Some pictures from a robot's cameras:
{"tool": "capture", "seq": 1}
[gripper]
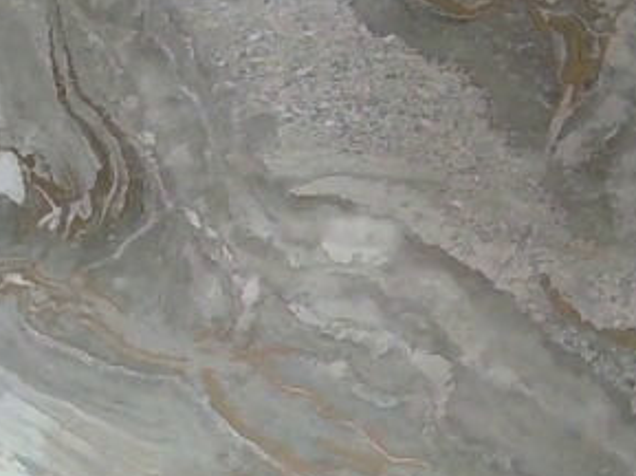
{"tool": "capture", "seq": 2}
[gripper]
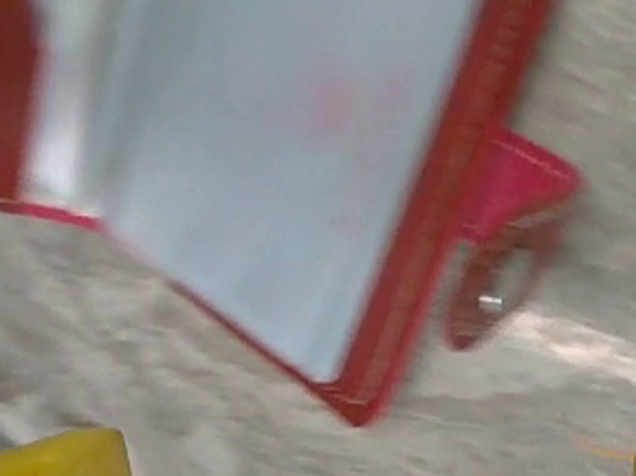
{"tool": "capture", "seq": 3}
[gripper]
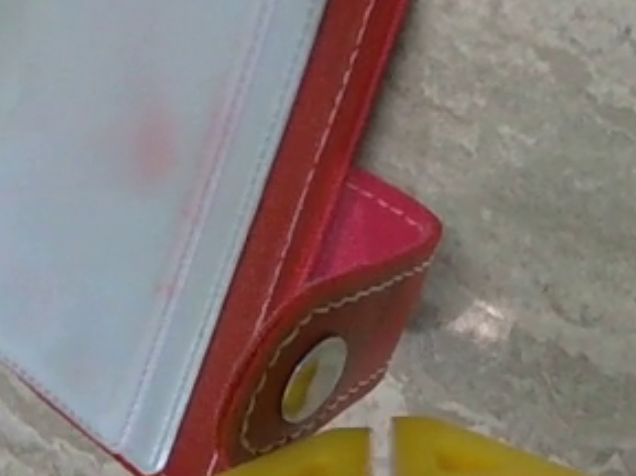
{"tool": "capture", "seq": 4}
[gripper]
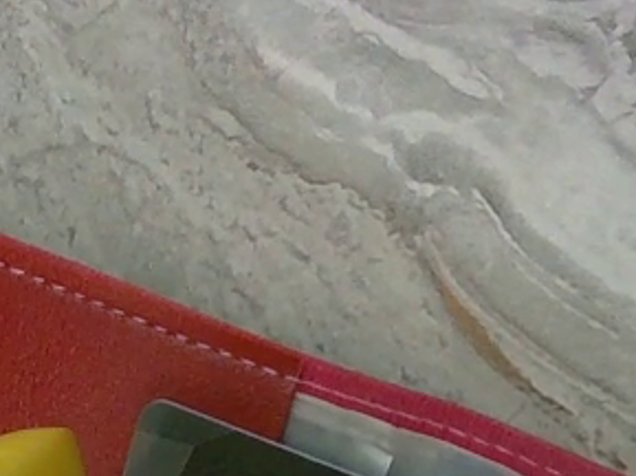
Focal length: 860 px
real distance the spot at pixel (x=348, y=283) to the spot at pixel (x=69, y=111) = 5.2 cm
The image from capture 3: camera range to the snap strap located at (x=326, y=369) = 9.4 cm
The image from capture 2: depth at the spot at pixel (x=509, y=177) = 14.6 cm
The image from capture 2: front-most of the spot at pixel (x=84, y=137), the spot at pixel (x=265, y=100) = the spot at pixel (x=265, y=100)
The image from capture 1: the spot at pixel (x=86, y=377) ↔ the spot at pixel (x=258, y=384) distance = 5.8 cm
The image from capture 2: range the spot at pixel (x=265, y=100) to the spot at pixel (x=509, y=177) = 5.5 cm
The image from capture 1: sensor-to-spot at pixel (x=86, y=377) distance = 28.1 cm
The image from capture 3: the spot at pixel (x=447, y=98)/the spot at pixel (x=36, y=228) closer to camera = the spot at pixel (x=447, y=98)
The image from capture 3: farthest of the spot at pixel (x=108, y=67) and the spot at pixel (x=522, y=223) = the spot at pixel (x=108, y=67)
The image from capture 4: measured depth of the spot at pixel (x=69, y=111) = 13.2 cm
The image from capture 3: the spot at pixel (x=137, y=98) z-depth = 13.3 cm
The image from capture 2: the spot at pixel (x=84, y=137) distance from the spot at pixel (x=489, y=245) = 10.4 cm
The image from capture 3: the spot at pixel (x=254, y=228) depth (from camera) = 12.6 cm
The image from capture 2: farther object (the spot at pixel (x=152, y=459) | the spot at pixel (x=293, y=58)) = the spot at pixel (x=152, y=459)
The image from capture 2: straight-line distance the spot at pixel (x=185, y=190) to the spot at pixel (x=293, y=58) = 4.1 cm
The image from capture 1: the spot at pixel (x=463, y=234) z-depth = 24.9 cm
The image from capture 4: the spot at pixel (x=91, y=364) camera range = 12.2 cm
